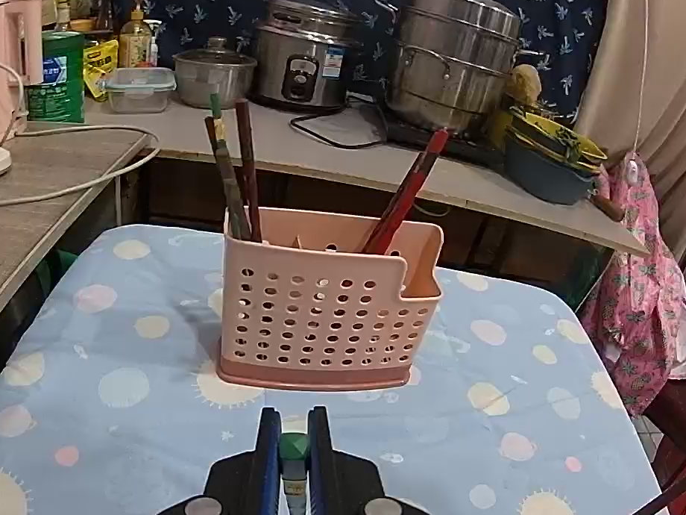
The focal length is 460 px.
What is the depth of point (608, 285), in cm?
93.2
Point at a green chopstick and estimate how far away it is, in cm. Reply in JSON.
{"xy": [296, 488], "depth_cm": 11.7}
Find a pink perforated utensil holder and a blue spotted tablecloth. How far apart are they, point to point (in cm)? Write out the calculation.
Pink perforated utensil holder: pixel (326, 308), depth: about 36.3 cm
Blue spotted tablecloth: pixel (114, 413), depth: about 35.8 cm
Offset across the image: about 19.9 cm
Depth offset = 36.3 - 35.8 = 0.5 cm
Distance = sqrt(offset across the image^2 + depth offset^2) = sqrt(19.9^2 + 0.5^2) = 19.9 cm
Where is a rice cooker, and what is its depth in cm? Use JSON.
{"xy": [304, 55], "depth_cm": 89.8}
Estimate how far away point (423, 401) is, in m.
0.418
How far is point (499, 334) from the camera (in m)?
0.519
